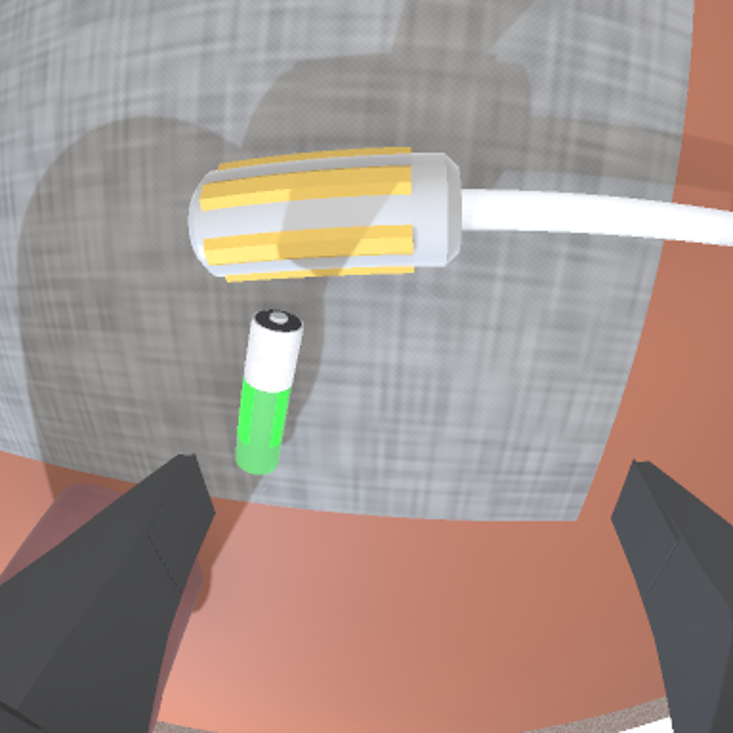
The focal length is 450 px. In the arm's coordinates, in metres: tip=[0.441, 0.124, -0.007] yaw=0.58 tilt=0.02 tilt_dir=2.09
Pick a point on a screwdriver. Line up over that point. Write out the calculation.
Screwdriver: pixel (401, 214)
Where the gripper would land: (414, 371)
Offset right in the image: about -0.004 m
Offset up in the image: about 0.049 m
Image right, in the arm's axes = (cos(yaw), sin(yaw)) = (cos(0.58), sin(0.58)) = (0.836, 0.548)
Image up, in the arm's axes = (-sin(yaw), cos(yaw)) = (-0.548, 0.836)
Move = offset right * image right + offset up * image up = -0.004 * (0.836, 0.548) + 0.049 * (-0.548, 0.836) = (-0.030, 0.039) m
New position = tip + move = (0.441, 0.124) + (-0.030, 0.039) = (0.411, 0.163) m
Length of the move = sqrt((-0.030)^2 + 0.039^2) = 0.049 m
Lined up already (within 0.02 m)? 0.049 >= 0.02, so no
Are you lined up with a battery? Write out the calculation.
Battery: pixel (266, 388)
Where the gripper would land: (414, 371)
Offset right in the image: about -0.040 m
Offset up in the image: about 0.002 m
Image right, in the arm's axes = (cos(yaw), sin(yaw)) = (cos(0.58), sin(0.58)) = (0.836, 0.548)
Image up, in the arm's axes = (-sin(yaw), cos(yaw)) = (-0.548, 0.836)
Move = offset right * image right + offset up * image up = -0.040 * (0.836, 0.548) + 0.002 * (-0.548, 0.836) = (-0.035, -0.020) m
New position = tip + move = (0.441, 0.124) + (-0.035, -0.020) = (0.406, 0.104) m
Length of the move = sqrt((-0.035)^2 + (-0.020)^2) = 0.040 m
Lined up (within 0.02 m)? 0.040 >= 0.02, so no
